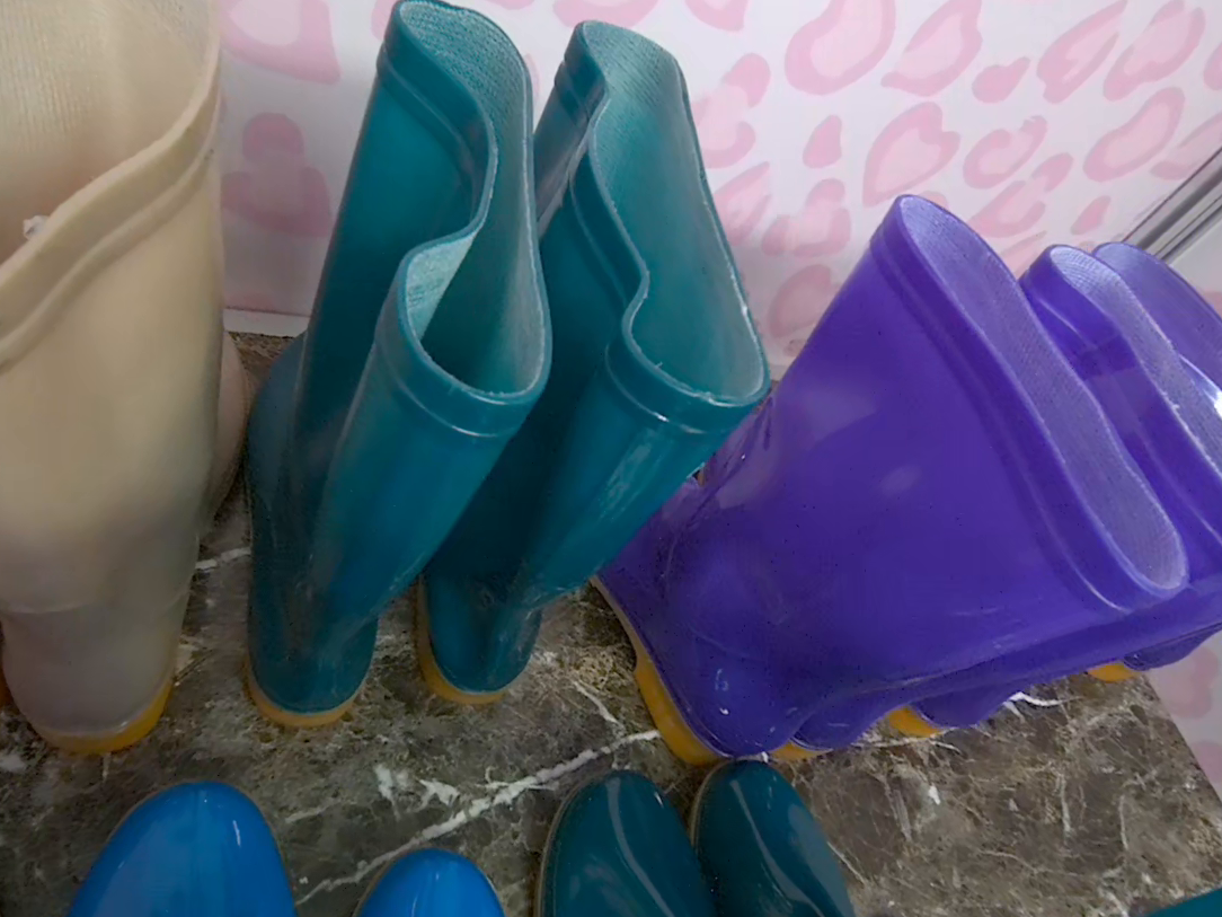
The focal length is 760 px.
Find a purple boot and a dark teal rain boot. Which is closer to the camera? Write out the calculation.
Purple boot: at (924, 518), depth ≈ 28.3 cm
Dark teal rain boot: at (398, 396), depth ≈ 17.8 cm
Depths: 17.8 < 28.3
Closer to the camera: dark teal rain boot
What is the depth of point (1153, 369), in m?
0.301
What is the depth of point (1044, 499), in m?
0.242
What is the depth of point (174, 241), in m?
0.186
